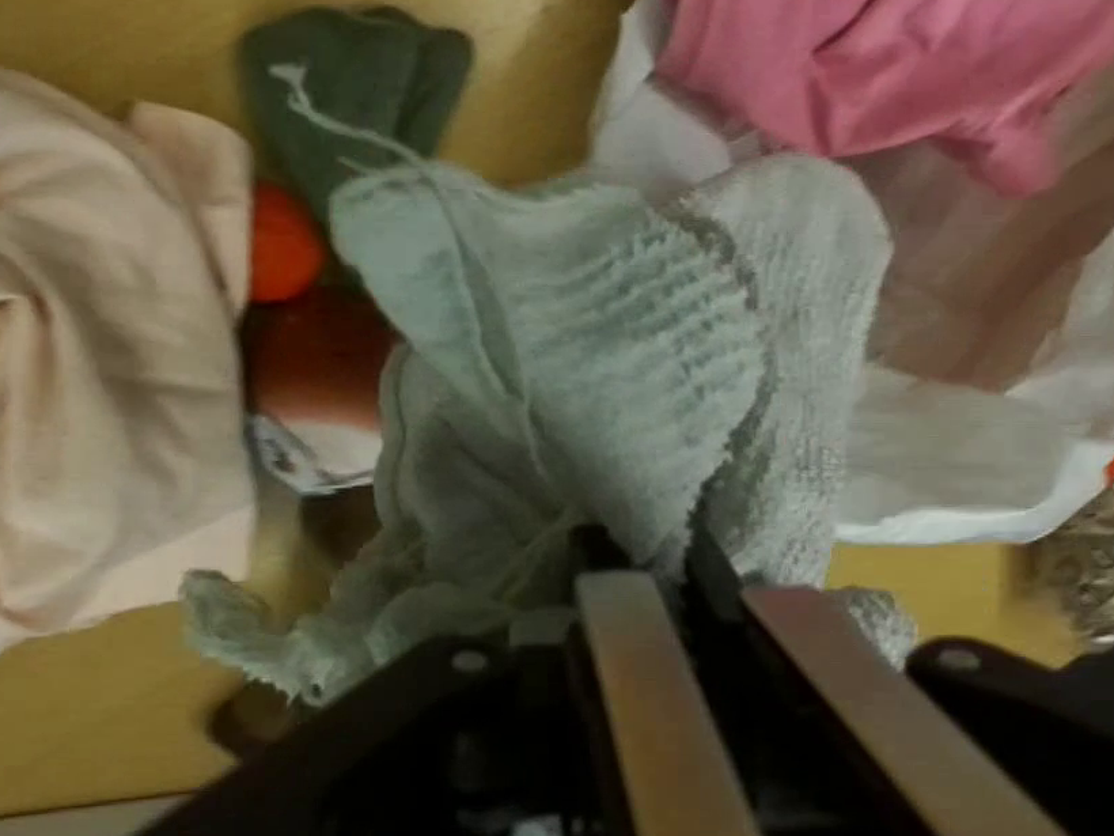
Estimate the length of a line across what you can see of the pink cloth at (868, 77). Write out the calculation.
Real size ≈ 17.2 cm
Opposite edges: (666, 77), (1083, 77)
Apparent size = 1083 − 666 = 417 px
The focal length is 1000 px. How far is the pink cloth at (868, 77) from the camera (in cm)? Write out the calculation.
Depth = focal length × real size / apparent size = 1000 × 17.2 / 417 = 41.2 cm
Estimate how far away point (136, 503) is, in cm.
34.9
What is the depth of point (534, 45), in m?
0.399
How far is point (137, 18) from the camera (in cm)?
34.6
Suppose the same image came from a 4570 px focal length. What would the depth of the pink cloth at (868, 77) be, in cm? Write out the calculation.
Depth = focal length × real size / apparent size = 4570 × 17.2 / 417 = 188.5 cm
